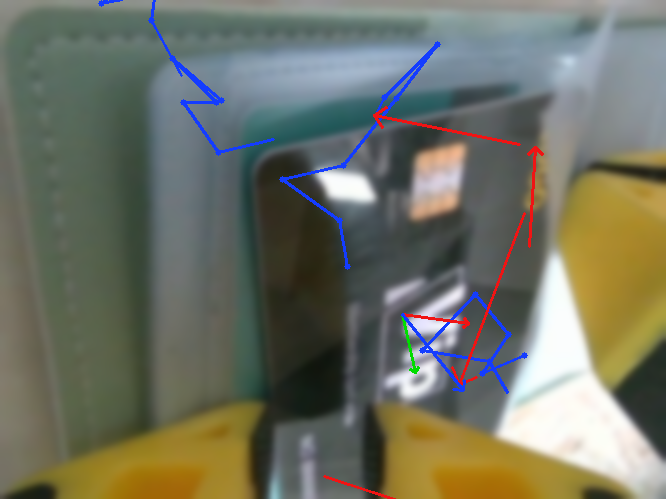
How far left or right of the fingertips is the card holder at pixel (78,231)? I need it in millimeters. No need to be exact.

28 mm to the left

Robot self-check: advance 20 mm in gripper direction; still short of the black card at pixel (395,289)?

no

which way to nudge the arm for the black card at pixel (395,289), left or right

right

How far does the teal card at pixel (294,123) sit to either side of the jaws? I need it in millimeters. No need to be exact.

3 mm to the left

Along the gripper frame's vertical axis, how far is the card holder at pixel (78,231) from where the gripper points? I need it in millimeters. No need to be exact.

42 mm up

